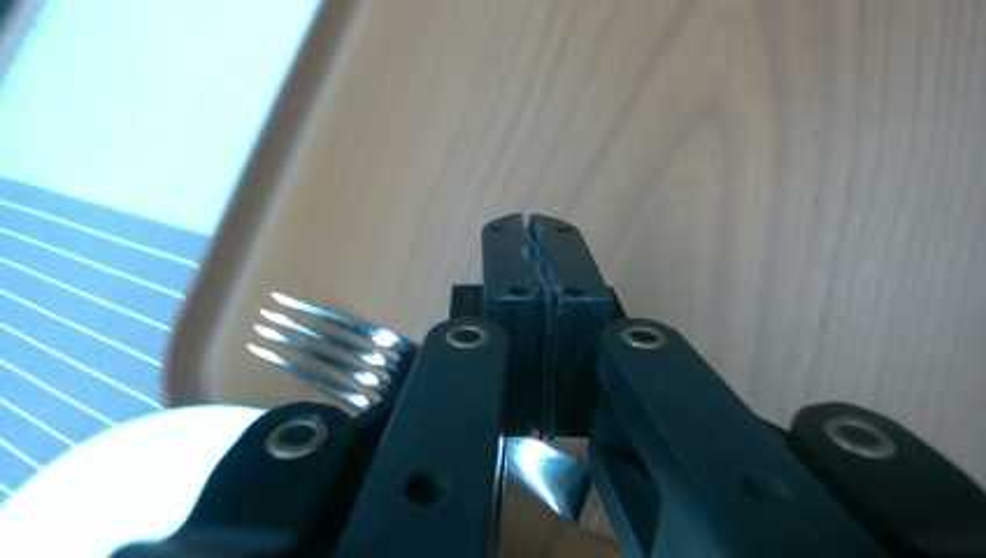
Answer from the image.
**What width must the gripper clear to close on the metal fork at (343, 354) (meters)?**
about 0.022 m

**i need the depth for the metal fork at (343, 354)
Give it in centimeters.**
about 15.3 cm

